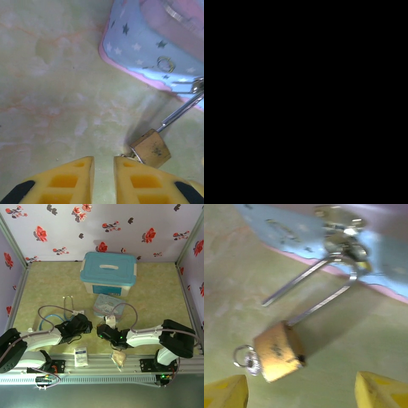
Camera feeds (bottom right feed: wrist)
Prompt: How much left-right adjustment before the fingers are lined up with the key located at (251, 362)?
Response: 33 millimetres left or so.

Prompt: How much left-right adjustment before the fingers are lined up with the small brass padlock located at (277, 353)?
Response: 13 millimetres left or so.

Prompt: So how far away from us is the small brass padlock located at (277, 353) in this picture?
Response: 121 millimetres.

Prompt: Distance the end effector must still advance to draw level with the key located at (251, 362)?
Response: 42 millimetres forward.

